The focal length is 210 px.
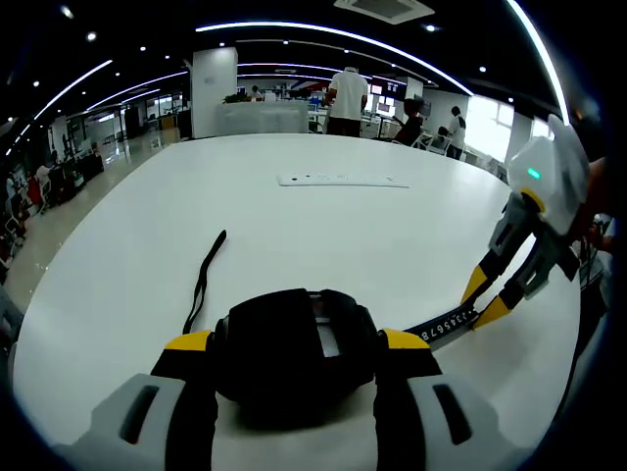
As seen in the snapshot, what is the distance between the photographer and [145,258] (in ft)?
0.628

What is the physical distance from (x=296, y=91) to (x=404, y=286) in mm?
6614

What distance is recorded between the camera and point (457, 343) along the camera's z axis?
0.450ft

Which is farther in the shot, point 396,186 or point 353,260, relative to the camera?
point 396,186

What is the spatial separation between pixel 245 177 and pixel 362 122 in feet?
11.827

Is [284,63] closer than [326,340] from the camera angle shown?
No

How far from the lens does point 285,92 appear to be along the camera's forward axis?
16.474 feet

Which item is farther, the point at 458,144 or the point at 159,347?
the point at 458,144

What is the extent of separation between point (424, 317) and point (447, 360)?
0.050 m

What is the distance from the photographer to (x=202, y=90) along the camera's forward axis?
3.975m

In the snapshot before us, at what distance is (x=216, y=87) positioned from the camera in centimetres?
411.0

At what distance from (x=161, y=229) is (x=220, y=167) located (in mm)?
254

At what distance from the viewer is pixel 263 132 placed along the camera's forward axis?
88.5 centimetres

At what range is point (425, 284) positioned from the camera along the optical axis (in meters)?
0.198

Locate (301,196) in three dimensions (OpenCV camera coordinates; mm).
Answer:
(-8, -72, 334)

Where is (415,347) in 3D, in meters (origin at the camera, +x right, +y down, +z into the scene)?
(0.052, 0.050, 0.078)

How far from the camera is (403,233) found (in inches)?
10.84
